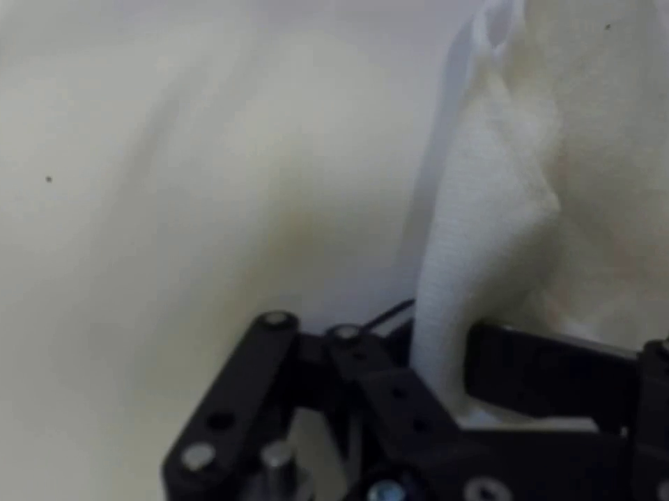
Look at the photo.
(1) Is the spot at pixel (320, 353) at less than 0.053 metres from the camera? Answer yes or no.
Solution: no
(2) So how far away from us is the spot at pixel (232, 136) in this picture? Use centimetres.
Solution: 14.7 centimetres
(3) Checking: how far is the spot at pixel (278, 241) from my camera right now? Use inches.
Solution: 5.9 inches
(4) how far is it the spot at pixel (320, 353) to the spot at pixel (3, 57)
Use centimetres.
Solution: 11.8 centimetres
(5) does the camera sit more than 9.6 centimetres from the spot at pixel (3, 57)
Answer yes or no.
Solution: yes
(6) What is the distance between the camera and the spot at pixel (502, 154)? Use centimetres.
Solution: 13.6 centimetres
